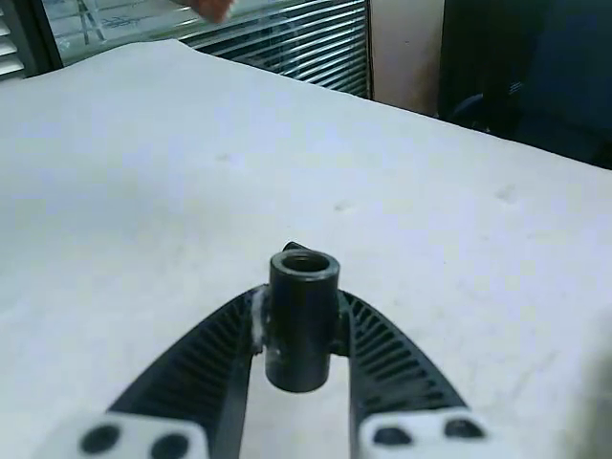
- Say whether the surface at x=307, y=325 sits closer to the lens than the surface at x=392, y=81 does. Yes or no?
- Yes
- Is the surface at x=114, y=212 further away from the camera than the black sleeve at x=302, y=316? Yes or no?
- Yes
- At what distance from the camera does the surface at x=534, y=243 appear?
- 323 millimetres
